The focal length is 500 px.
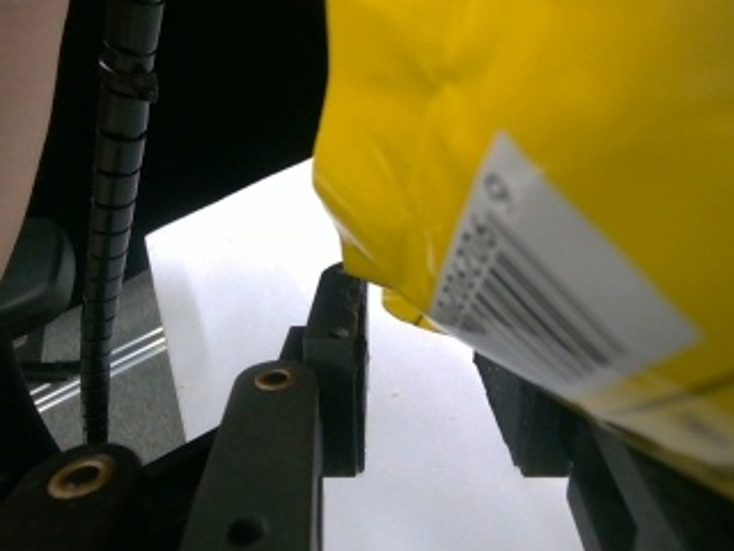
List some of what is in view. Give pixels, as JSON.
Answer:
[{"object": "ribbed cable", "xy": [115, 173]}, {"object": "bag", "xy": [608, 148]}]

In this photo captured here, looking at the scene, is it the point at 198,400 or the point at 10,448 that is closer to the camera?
the point at 198,400

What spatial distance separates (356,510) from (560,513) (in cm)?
8.6

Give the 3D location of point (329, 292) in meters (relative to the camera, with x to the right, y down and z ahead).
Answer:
(-0.007, 0.003, 0.096)

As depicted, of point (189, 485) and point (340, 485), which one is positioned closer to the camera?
point (189, 485)

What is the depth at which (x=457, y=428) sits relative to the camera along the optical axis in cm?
23.2

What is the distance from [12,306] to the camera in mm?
237

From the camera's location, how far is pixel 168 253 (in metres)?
0.373

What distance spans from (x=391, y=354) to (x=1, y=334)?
0.188 m

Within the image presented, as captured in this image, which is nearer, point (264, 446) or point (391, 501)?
point (264, 446)

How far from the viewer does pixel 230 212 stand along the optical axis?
38.6 cm

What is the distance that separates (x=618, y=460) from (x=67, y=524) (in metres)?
0.065

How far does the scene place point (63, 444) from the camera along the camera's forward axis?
3.541ft

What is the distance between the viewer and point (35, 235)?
275mm

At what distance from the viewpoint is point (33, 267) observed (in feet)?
0.835

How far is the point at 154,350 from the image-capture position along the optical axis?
120.4 centimetres

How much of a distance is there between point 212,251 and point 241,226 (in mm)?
29

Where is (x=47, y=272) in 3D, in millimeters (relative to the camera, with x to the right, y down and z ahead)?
(-159, -2, 252)
